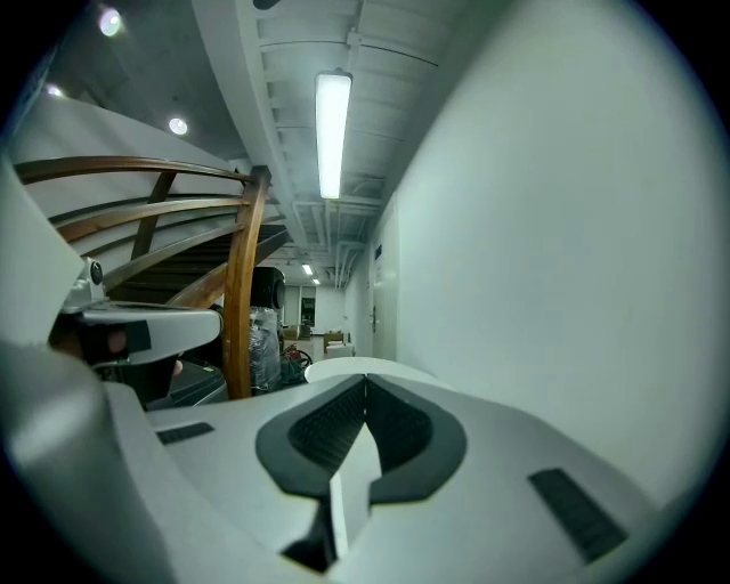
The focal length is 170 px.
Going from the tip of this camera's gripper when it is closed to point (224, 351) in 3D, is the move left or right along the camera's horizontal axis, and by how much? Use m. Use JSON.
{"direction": "left", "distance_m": 0.923}

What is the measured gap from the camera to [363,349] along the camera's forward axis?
257.8 centimetres

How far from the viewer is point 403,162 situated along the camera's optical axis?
3.361 feet

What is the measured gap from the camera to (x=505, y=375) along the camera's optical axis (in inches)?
14.02

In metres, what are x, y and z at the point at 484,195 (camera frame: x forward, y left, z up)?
(0.425, -0.362, 0.290)

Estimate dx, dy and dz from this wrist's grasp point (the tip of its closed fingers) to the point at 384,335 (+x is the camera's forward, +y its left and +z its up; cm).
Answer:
(137.6, -18.2, -34.4)

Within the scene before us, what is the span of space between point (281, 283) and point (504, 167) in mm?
2570

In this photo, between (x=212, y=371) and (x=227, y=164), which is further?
(x=227, y=164)

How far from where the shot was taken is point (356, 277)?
10.452ft

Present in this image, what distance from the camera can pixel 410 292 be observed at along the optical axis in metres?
0.99

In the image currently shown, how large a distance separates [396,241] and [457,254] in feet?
2.22

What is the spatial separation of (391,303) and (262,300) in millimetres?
1667

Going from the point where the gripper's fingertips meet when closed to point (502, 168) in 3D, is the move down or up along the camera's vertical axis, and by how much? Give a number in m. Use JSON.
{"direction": "up", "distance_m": 0.390}

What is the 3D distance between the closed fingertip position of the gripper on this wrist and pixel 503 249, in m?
0.49

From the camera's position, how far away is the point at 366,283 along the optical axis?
2.29m

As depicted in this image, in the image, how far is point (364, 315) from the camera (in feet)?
8.04

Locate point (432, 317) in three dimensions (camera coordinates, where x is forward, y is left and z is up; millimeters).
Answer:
(744, -306, -121)

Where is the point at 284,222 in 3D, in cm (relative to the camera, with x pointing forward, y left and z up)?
(198.1, 101.2, 85.5)

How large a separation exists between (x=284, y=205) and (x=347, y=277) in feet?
8.46

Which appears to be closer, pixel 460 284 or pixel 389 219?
pixel 460 284

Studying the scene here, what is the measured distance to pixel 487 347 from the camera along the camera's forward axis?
433 mm

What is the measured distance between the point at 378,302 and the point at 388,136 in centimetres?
146.0

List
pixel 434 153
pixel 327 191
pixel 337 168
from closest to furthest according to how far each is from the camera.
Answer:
pixel 434 153 < pixel 337 168 < pixel 327 191

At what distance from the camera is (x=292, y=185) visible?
1.56 meters

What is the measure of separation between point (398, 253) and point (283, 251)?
2779 millimetres

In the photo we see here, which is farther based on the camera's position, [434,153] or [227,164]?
[227,164]

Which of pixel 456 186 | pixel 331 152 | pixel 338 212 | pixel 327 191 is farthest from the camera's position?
pixel 338 212
